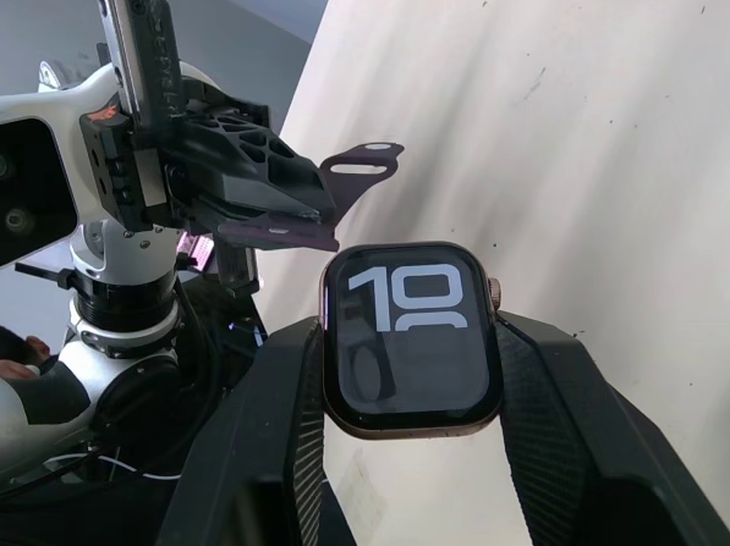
Checking: how far is the strap at (285, 232) from my camera right now? Give it in mm.
About 123 mm
Checking: how far is the spot at pixel (682, 100) from my camera right now? Give it in mm.
About 146 mm
Checking: how far is the spot at pixel (124, 112) from my camera right now? Give it in mm.
About 154 mm
Checking: how far is the spot at pixel (372, 352) from my camera right now? Give it in mm.
About 92 mm
